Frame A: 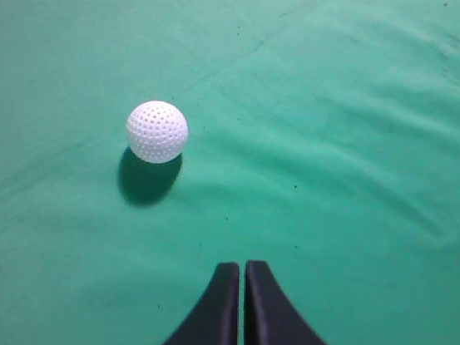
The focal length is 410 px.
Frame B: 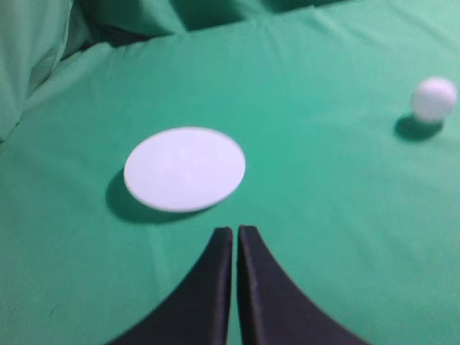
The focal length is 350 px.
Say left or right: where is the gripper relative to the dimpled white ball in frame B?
left
